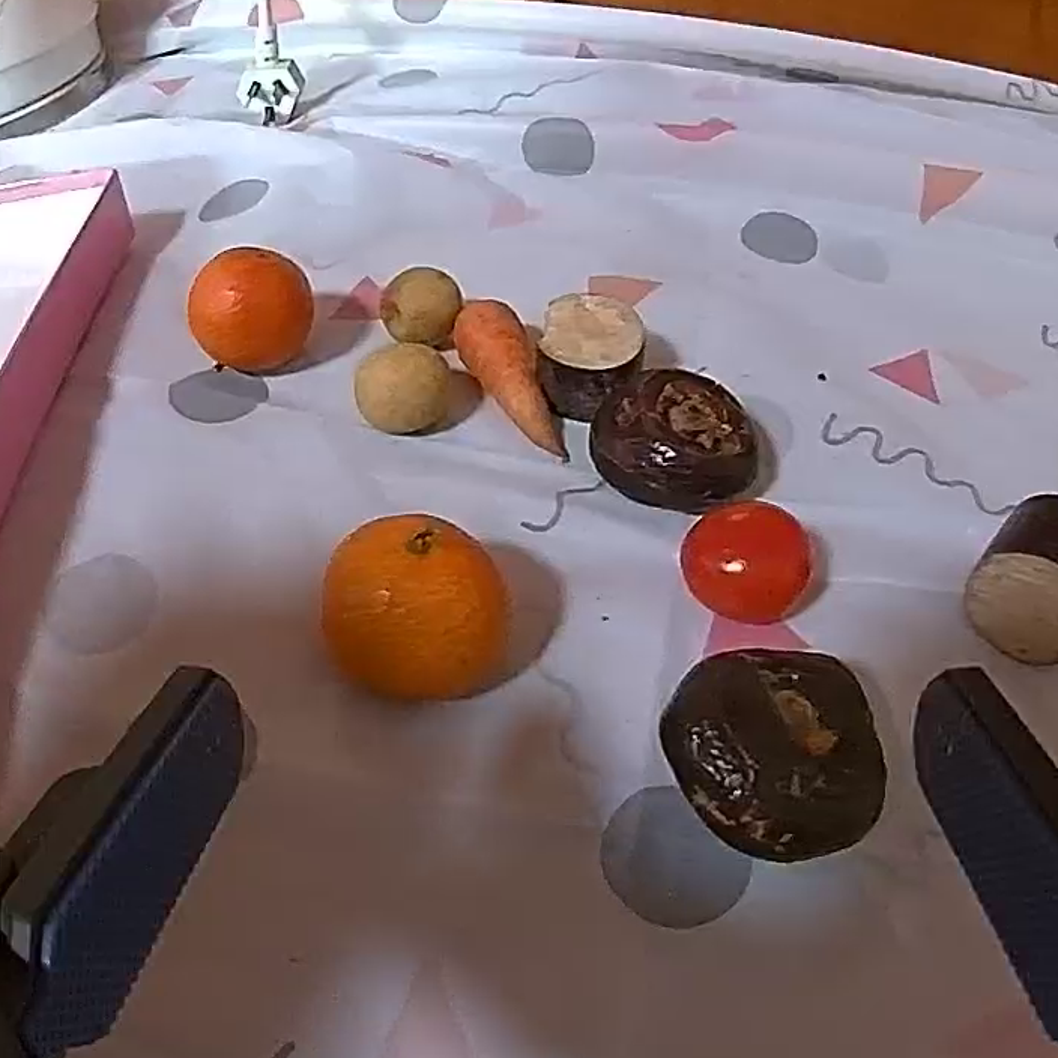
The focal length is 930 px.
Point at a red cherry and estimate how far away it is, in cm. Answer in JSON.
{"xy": [747, 558], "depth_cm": 20.5}
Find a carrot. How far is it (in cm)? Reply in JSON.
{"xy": [505, 373], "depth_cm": 26.3}
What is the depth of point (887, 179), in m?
0.355
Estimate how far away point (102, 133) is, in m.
0.378
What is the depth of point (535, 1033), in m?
0.136
